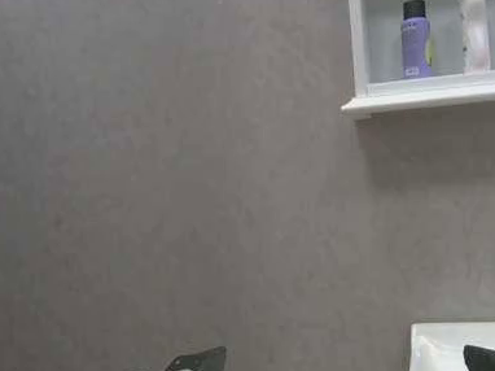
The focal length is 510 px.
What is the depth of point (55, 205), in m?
1.010
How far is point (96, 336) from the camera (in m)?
1.038
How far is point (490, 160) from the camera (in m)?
0.834
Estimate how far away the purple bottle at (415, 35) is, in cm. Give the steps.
Actual span: about 11.5 cm
Edge pixels: (414, 0), (418, 76)
Apparent span = sqrt((418 - 414)^2 + (76 - 0)^2) = 76 px
Distance = focal length * actual span / apparent span = 510 * 11.5 / 76 = 77.2 cm
